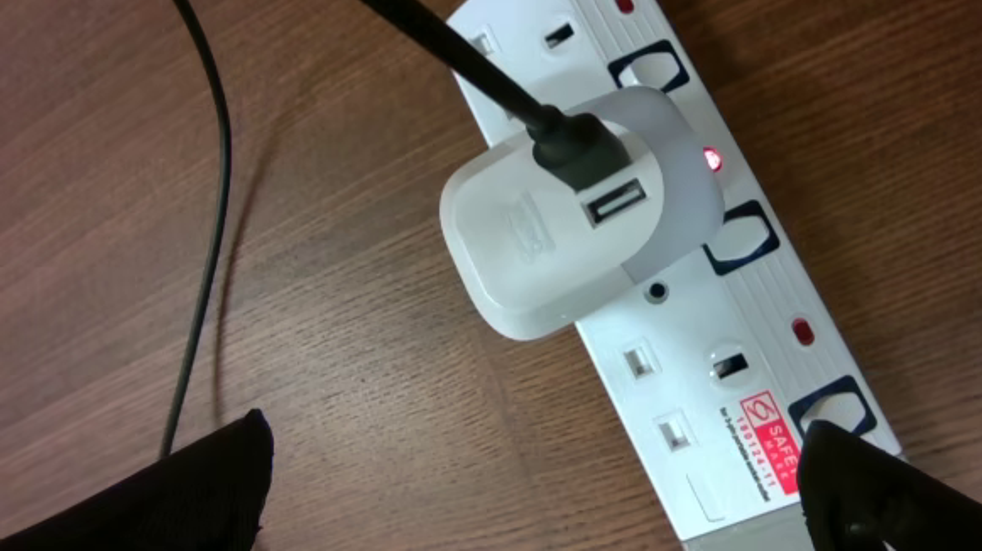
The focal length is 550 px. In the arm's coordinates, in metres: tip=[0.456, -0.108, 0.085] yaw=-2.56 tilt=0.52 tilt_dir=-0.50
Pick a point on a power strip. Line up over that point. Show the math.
Power strip: at (719, 354)
Spot straight below the gripper: (597, 370)
Gap right in the image ≈ 0.034 m
Gap up in the image ≈ 0.006 m
Image right, in the arm's axes = (cos(yaw), sin(yaw)) = (cos(-2.56), sin(-2.56)) = (-0.836, -0.549)
Image up, in the arm's axes = (-sin(yaw), cos(yaw)) = (0.549, -0.836)
Move = gap right · image right + gap up · image up = 0.034 · (-0.836, -0.549) + 0.006 · (0.549, -0.836) = (-0.025, -0.024) m
Goal = tip + move = (0.456, -0.108) + (-0.025, -0.024) = (0.431, -0.132) m
Length of the move = √((-0.025)² + (-0.024)²) = 0.035 m
Lined up before moving (within 0.02 m)? 0.035 ≥ 0.02, so no
